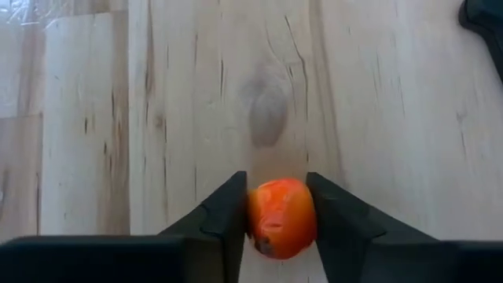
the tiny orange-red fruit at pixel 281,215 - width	2.3 cm.
